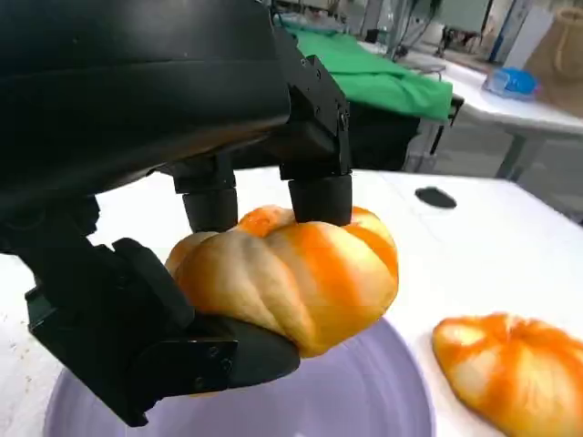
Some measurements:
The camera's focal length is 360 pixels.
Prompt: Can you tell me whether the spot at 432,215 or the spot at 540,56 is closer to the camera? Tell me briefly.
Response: Looks like the spot at 432,215.

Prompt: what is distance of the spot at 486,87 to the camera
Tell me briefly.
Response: 41.2 inches, roughly.

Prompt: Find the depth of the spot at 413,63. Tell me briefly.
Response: It's roughly 47.6 inches from the lens.

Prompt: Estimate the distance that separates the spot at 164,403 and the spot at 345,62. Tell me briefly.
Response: Around 30.6 inches.

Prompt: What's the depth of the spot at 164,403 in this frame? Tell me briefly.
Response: Estimated at 7.9 inches.

